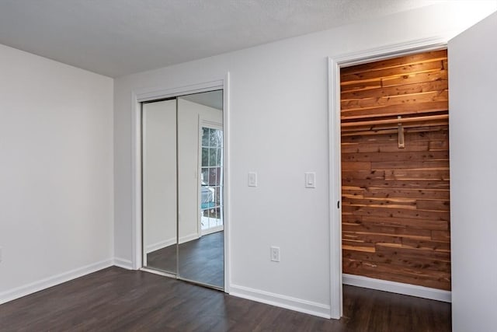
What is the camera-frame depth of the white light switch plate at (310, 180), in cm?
250.0
